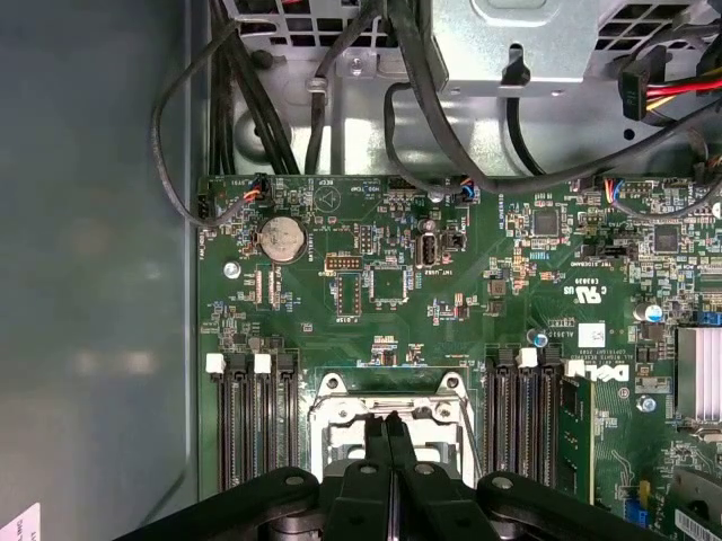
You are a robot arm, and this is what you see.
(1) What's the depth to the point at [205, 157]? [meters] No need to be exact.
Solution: 0.22
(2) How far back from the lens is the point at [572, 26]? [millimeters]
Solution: 126
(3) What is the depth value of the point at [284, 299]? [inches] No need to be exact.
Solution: 8
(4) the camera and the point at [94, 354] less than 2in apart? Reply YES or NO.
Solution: NO
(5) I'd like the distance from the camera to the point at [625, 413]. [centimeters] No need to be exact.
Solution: 21
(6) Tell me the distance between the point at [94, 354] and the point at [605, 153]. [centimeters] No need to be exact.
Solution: 24
